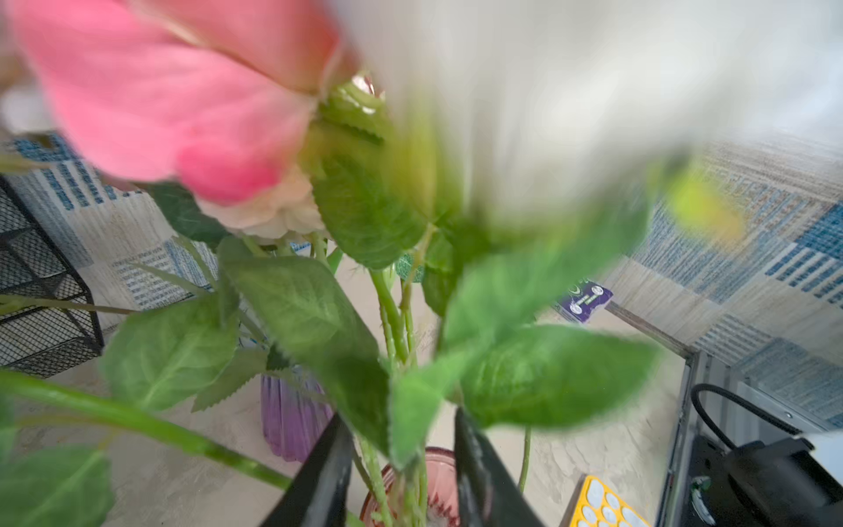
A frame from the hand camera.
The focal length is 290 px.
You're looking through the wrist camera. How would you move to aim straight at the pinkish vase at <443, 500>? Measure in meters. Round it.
Roughly 0.03m right and 0.17m down.
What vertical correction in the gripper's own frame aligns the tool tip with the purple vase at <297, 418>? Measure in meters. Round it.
Shift 0.21m down.
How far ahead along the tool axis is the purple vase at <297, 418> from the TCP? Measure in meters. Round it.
0.16m along the approach axis.
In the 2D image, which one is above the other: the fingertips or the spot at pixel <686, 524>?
The fingertips appear above the spot at pixel <686, 524> in the 2D image.
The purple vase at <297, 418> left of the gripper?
yep
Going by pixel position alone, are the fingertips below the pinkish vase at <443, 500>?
Nope.
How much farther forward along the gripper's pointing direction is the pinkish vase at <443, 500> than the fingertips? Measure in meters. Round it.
About 0.06m.
